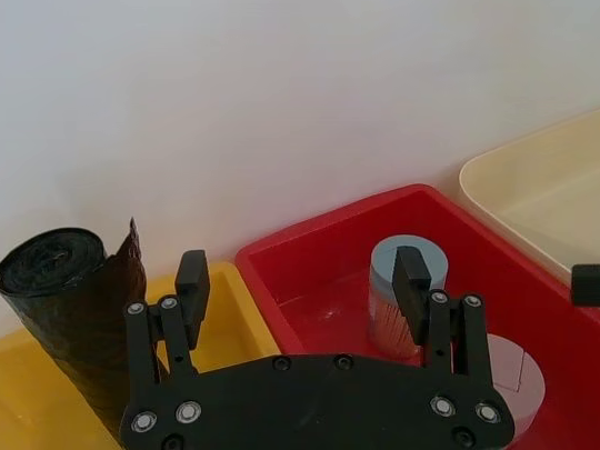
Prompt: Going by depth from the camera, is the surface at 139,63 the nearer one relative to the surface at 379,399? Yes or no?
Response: no

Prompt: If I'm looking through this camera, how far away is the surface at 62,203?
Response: 26.3 centimetres

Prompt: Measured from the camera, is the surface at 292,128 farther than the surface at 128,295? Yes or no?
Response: yes

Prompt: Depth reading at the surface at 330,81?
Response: 30.3 centimetres

